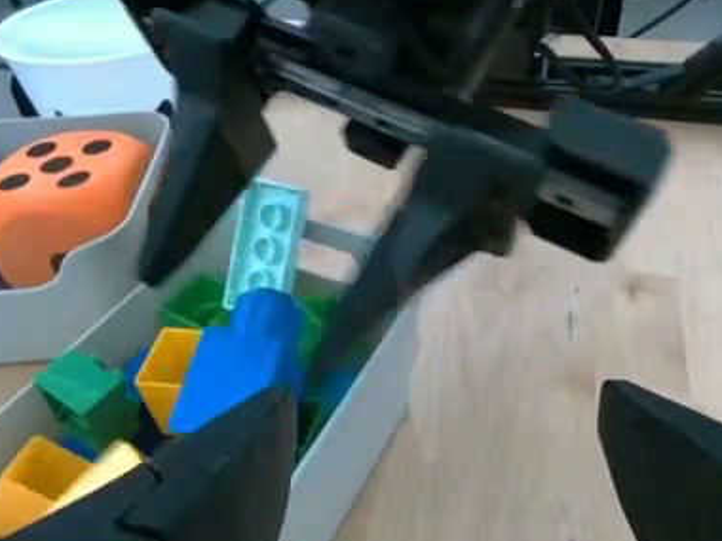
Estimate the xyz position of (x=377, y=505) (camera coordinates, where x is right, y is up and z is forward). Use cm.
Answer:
(0.7, -10.5, 26.8)

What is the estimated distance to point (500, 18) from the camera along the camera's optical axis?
0.20 m

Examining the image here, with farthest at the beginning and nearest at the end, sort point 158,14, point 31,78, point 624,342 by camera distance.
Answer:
1. point 31,78
2. point 624,342
3. point 158,14

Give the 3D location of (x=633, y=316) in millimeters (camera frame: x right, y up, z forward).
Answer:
(156, -26, 344)

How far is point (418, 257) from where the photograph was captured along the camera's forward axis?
0.17 metres

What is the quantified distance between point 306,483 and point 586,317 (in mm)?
209

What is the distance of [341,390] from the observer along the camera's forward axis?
0.800 ft

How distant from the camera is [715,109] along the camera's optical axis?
49.6 centimetres

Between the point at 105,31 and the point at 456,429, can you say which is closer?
the point at 456,429

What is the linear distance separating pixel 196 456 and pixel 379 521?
0.682 feet

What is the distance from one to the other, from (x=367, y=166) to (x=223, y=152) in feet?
0.95

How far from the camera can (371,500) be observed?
0.890ft

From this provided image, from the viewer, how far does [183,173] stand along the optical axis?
0.623 feet

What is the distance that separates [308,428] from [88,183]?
0.18 m

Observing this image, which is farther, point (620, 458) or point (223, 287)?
point (223, 287)

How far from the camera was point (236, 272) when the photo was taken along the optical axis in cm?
30.3

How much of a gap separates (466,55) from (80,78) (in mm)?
287

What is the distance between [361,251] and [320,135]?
263mm

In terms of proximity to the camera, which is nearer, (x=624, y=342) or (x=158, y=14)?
(x=158, y=14)

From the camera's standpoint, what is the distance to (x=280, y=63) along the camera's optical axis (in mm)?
199

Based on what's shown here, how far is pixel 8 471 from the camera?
22.4 cm

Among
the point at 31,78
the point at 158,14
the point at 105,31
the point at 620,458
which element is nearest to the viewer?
the point at 620,458

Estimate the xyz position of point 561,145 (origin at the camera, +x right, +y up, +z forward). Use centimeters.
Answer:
(5.0, 3.1, 15.3)
